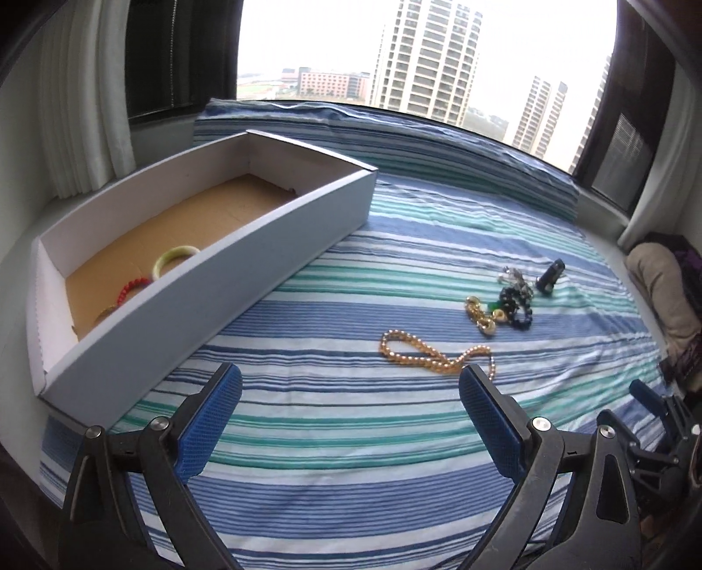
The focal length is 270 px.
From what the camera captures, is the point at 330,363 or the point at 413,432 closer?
the point at 413,432

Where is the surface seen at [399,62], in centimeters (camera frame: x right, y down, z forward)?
(14.9, -65.8, 56.8)

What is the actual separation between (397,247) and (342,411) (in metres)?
0.27

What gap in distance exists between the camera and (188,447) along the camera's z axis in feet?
0.20

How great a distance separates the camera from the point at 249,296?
28.9 centimetres

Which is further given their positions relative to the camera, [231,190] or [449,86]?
[449,86]

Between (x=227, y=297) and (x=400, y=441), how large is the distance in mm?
221

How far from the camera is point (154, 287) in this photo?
0.18 m

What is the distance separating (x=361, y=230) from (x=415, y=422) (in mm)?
302

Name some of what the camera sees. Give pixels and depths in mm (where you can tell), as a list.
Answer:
- box (246, 258): 252 mm
- green bangle (175, 259)

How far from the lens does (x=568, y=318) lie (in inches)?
14.51

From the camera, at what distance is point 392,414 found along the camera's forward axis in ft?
0.79

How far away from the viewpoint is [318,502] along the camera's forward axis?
17.5cm

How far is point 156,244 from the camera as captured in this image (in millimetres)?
349

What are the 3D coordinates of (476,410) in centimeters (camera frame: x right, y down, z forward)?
(5.1, 4.9, 9.3)

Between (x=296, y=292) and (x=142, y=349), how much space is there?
0.19 meters

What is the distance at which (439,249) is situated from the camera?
1.412 feet
